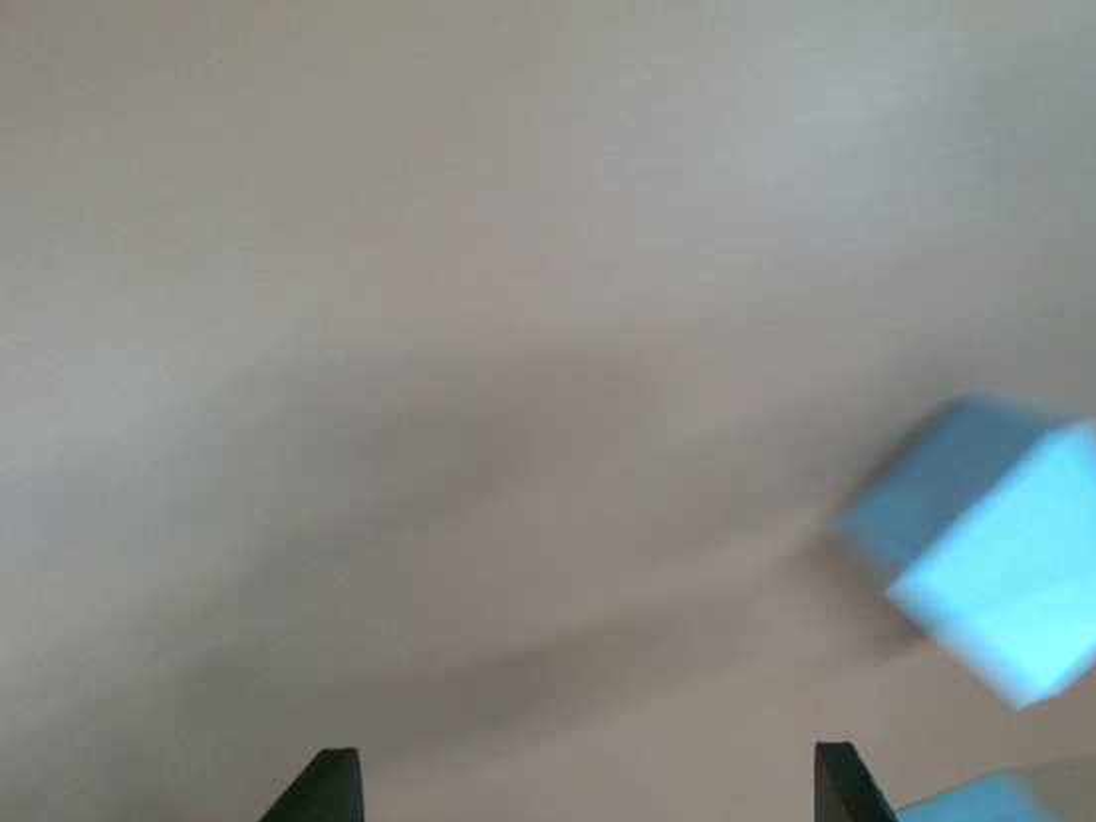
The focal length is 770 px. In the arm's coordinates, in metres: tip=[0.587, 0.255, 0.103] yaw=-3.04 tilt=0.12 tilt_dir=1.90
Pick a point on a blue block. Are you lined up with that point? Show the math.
Blue block: at (1021, 547)
Spot straight below the gripper: (597, 584)
Gap right in the picture ≈ 0.117 m
Gap up in the picture ≈ 0.027 m
Picture right, in the arm's axes = (cos(yaw), sin(yaw)) = (cos(-3.04), sin(-3.04)) = (-0.995, -0.101)
Picture up, in the arm's axes = (-sin(yaw), cos(yaw)) = (0.101, -0.995)
Move = gap right × picture right + gap up × picture up = 0.117 × (-0.995, -0.101) + 0.027 × (0.101, -0.995) = (-0.114, -0.039) m
Target = tip + move = (0.587, 0.255) + (-0.114, -0.039) = (0.473, 0.216) m
Distance to move = √((-0.114)² + (-0.039)²) = 0.120 m
Lined up (within 0.02 m)? 0.120 ≥ 0.02, so no
